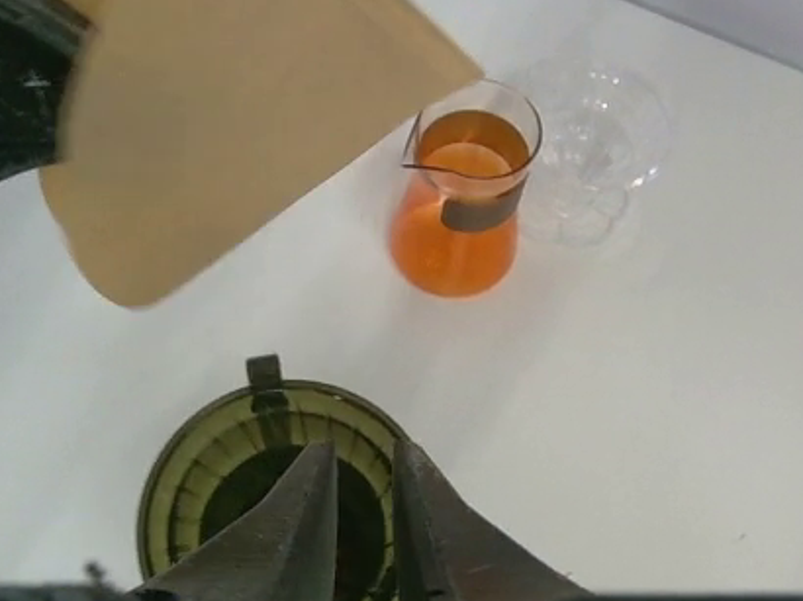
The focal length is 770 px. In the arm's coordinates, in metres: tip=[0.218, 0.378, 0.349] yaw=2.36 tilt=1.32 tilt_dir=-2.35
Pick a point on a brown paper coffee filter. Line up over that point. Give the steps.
Brown paper coffee filter: at (253, 55)
Spot straight below the gripper: (376, 586)
Error right in the image ≈ -0.020 m
Error up in the image ≈ 0.067 m
Image right, in the arm's axes = (cos(yaw), sin(yaw)) = (cos(2.36), sin(2.36)) = (-0.710, 0.704)
Image up, in the arm's axes = (-sin(yaw), cos(yaw)) = (-0.704, -0.710)
Move = error right · image right + error up · image up = -0.020 · (-0.710, 0.704) + 0.067 · (-0.704, -0.710) = (-0.033, -0.062) m
Goal = tip + move = (0.218, 0.378) + (-0.033, -0.062) = (0.185, 0.316) m
Length of the move = √((-0.033)² + (-0.062)²) = 0.070 m
Lined up already (within 0.02 m)? 0.070 ≥ 0.02, so no
